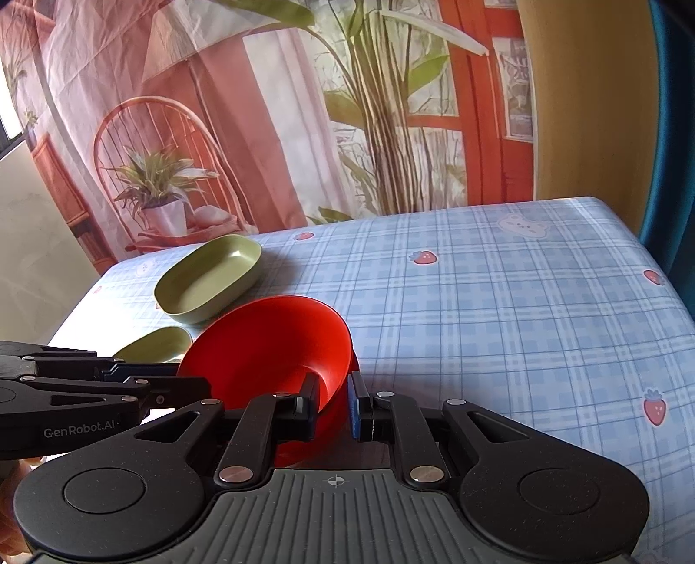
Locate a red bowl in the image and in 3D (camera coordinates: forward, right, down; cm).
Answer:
(269, 343), at (21.7, -4.2, 2.8)

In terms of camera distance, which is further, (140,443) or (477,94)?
(477,94)

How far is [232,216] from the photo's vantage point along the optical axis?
613mm

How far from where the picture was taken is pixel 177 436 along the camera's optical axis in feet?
0.239

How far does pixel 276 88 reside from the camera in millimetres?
409

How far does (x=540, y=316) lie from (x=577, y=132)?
1.063 ft

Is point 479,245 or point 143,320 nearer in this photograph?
point 479,245

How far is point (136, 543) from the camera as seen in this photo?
0.108 feet

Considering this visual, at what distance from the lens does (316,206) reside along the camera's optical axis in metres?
0.551

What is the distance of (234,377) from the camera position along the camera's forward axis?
0.206 metres

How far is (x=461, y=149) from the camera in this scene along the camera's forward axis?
392mm

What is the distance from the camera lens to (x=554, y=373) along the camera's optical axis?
19.5 cm

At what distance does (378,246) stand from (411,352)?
16.5 centimetres

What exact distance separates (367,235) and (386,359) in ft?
0.648

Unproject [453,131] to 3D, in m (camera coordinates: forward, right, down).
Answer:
(0.380, 0.167, -0.234)

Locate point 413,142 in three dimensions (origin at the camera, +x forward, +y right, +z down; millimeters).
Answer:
(416, 118, -229)

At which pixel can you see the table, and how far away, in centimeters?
(499, 304), 26.2 centimeters

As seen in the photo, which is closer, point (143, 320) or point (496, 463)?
point (496, 463)

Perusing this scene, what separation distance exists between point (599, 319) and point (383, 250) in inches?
9.77
